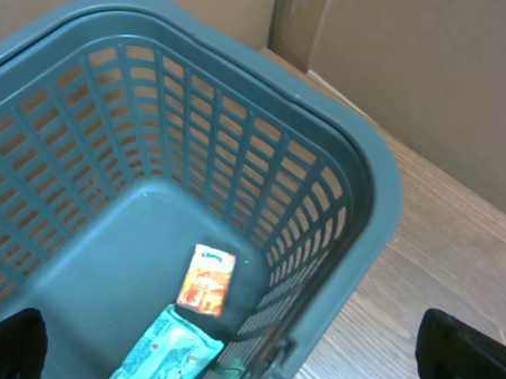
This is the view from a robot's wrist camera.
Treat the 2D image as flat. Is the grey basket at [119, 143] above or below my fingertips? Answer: above
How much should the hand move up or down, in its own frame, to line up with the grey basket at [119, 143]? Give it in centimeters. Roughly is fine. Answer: down 5 cm
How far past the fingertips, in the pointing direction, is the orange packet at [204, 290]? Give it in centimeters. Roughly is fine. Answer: about 26 cm
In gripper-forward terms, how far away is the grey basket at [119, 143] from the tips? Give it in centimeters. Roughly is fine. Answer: about 33 cm
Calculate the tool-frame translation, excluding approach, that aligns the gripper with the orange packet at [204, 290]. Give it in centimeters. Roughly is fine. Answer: left 2 cm, down 20 cm
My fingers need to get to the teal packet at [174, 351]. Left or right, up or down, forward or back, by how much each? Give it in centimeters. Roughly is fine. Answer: left 6 cm, down 24 cm, forward 21 cm
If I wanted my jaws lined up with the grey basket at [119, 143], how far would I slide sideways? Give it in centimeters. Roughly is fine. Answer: left 12 cm
